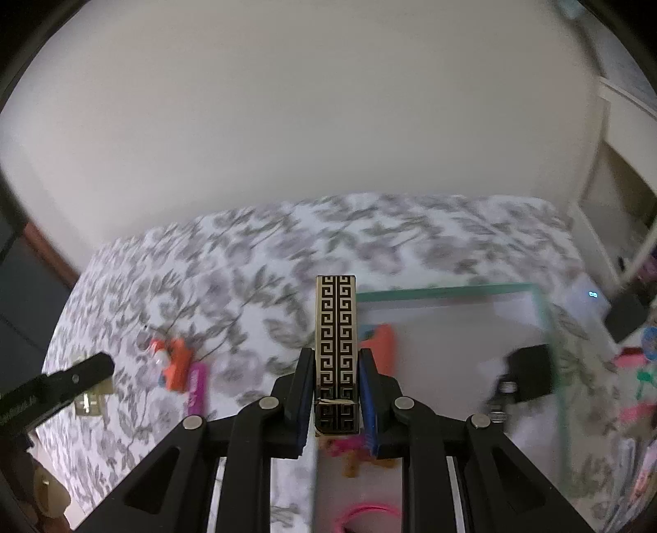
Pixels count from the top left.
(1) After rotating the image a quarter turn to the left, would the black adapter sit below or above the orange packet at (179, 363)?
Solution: Above.
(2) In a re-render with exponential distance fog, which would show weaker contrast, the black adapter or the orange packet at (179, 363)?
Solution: The orange packet.
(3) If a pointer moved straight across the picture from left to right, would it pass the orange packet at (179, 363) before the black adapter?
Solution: Yes.
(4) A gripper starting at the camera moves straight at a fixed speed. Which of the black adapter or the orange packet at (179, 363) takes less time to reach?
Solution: The black adapter.
